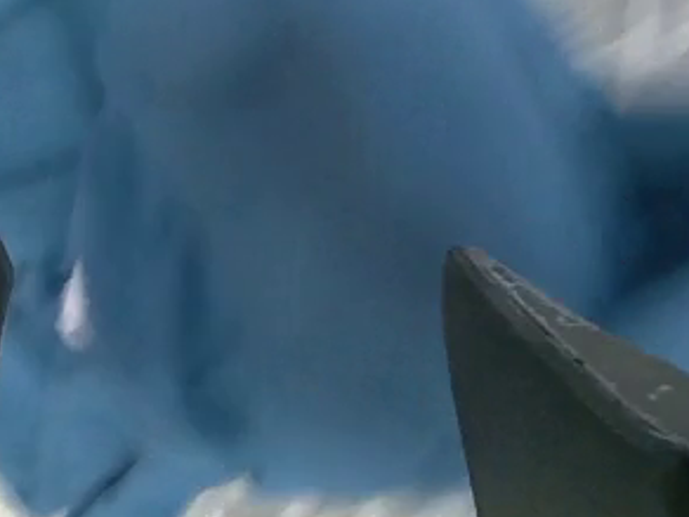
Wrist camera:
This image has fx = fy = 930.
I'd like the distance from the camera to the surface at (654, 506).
Maybe 7.6 centimeters.

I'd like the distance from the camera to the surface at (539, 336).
Maybe 10.8 centimeters.

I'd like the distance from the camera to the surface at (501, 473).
Maybe 12.2 centimeters.

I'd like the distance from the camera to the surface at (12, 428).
Maybe 27.8 centimeters.

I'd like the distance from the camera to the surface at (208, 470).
Maybe 29.4 centimeters.

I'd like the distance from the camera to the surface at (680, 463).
Maybe 7.4 centimeters.

